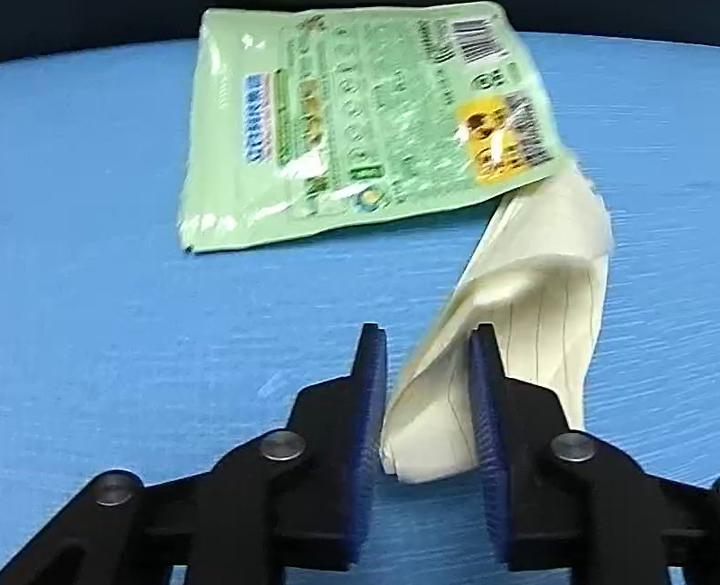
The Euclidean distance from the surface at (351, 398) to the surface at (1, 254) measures 13.0 cm.
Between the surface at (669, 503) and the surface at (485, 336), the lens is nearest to the surface at (669, 503).
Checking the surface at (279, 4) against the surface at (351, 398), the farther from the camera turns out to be the surface at (279, 4).
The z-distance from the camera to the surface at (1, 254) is 15.3 cm.
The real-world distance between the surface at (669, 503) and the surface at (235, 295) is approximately 11.8 cm.
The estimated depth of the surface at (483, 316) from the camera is 11.7 cm.
